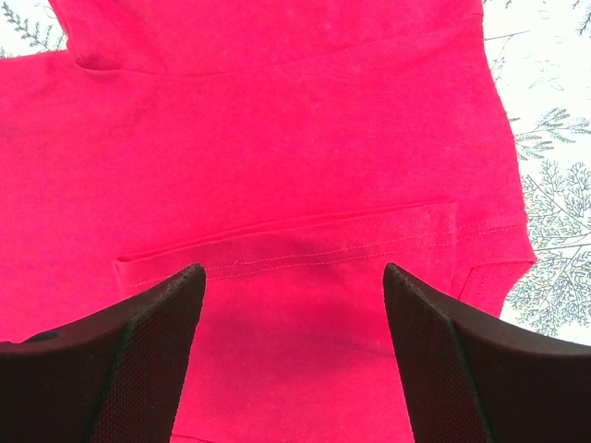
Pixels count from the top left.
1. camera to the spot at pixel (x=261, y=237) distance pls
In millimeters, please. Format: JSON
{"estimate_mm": 205}
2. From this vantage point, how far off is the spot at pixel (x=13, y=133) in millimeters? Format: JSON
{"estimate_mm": 195}
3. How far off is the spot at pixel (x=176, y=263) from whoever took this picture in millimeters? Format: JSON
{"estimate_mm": 208}
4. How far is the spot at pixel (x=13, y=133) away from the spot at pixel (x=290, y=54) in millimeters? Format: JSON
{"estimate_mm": 156}
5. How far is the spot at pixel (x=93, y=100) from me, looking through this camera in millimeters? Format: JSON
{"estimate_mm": 192}
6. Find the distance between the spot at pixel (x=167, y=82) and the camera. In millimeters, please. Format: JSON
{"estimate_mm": 191}
